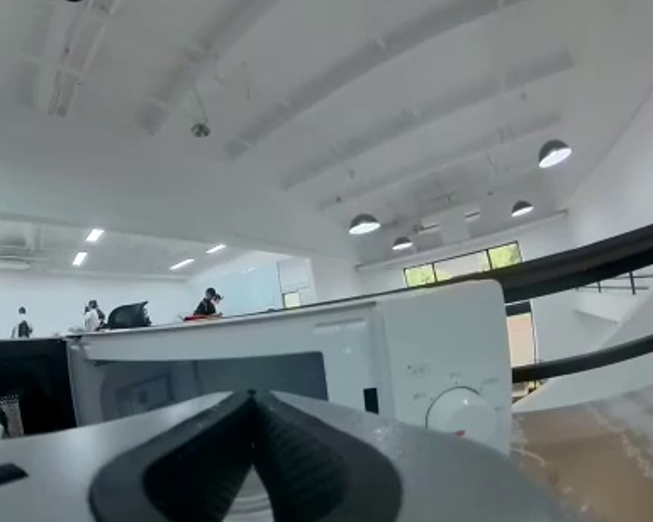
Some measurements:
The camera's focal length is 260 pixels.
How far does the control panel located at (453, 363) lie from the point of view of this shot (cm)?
16

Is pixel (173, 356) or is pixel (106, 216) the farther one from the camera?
pixel (106, 216)

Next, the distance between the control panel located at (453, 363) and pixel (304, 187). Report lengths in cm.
536

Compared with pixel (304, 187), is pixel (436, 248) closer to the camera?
nope

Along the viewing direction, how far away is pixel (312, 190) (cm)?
548

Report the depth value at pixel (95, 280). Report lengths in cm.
452

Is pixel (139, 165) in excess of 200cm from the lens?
yep

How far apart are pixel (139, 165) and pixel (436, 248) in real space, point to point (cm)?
653

